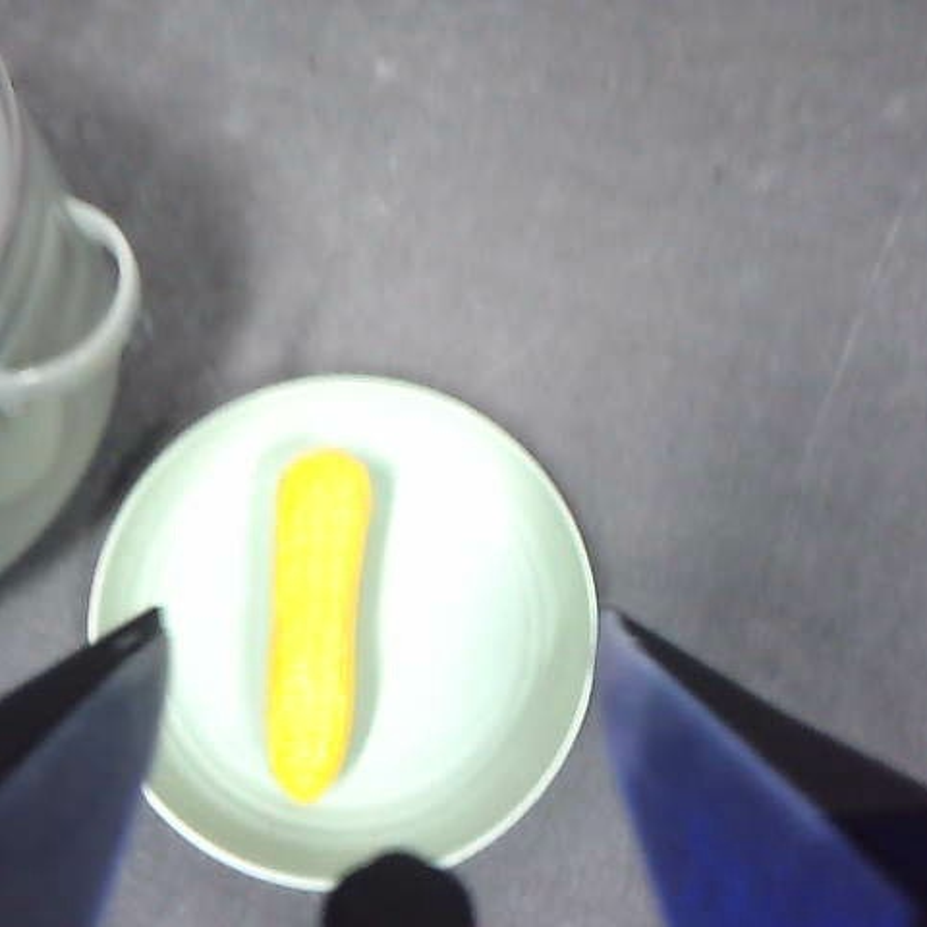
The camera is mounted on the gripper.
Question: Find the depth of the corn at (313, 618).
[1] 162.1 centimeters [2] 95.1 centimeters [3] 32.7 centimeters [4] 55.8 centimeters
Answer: [3] 32.7 centimeters

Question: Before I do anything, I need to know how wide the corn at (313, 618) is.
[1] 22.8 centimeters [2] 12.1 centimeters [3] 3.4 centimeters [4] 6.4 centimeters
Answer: [3] 3.4 centimeters

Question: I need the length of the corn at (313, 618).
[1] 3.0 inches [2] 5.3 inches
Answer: [2] 5.3 inches

